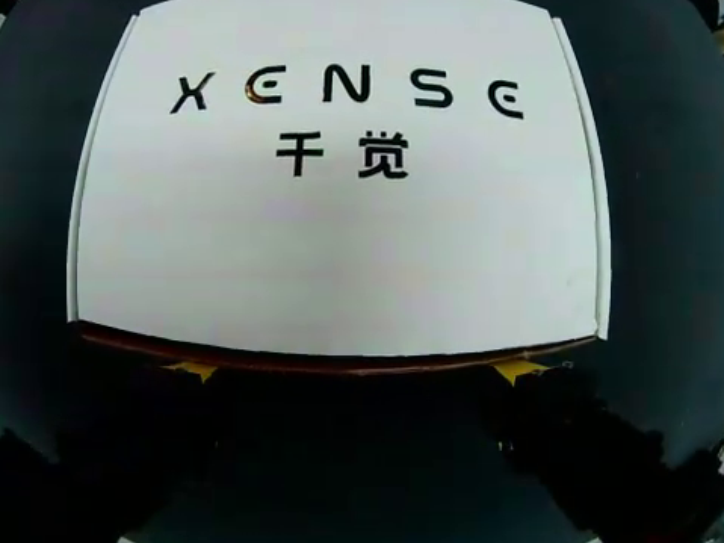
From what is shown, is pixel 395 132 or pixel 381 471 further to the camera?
pixel 381 471

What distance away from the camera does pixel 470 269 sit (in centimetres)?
8.6

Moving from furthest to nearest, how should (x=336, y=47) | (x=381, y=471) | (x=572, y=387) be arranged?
(x=381, y=471), (x=336, y=47), (x=572, y=387)

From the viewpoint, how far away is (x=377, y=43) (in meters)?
0.08

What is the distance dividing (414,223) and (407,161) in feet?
0.06

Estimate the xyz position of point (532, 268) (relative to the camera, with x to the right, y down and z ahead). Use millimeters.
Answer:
(51, 0, 86)

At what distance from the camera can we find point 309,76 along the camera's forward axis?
8.4 cm

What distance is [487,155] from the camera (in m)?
0.09

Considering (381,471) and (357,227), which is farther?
(381,471)

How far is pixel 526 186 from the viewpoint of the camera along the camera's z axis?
86 millimetres

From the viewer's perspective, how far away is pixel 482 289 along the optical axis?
86mm

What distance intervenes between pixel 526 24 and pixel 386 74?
0.227 ft

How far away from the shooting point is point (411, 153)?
8.5cm

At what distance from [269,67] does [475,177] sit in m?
0.07

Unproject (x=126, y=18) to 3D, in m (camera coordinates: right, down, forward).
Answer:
(-0.166, -0.168, 0.120)

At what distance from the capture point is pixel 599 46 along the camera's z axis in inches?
5.08

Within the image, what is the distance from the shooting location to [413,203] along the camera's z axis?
85 millimetres

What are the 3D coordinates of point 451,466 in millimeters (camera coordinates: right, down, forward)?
(40, 90, 123)

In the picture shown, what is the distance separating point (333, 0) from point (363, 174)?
0.228 ft

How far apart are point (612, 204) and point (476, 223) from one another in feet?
0.36

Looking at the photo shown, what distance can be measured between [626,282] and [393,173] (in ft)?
0.47

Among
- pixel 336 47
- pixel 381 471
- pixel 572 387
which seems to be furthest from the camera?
pixel 381 471
